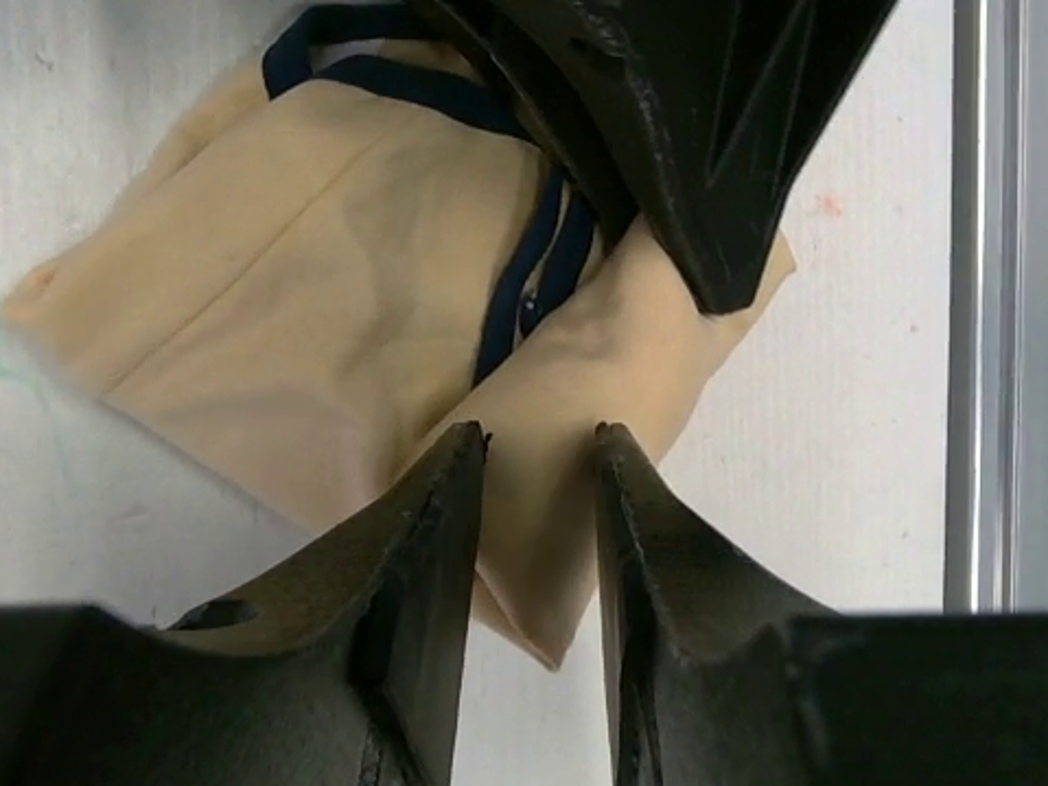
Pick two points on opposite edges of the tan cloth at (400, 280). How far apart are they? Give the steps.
Actual span ≈ 8.0 cm
Edges: (269, 504), (487, 135)
Span in pixels = √((487 - 269)² + (504 - 135)²) = 429 px
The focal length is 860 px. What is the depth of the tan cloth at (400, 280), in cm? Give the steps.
Distance from the camera = focal length × actual span / span in pixels = 860 × 8.0 / 429 = 16.0 cm
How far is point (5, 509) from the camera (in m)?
0.14
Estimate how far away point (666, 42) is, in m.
0.13
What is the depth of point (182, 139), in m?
0.15
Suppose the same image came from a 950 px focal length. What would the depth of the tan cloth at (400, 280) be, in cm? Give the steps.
Distance from the camera = focal length × actual span / span in pixels = 950 × 8.0 / 429 = 17.7 cm
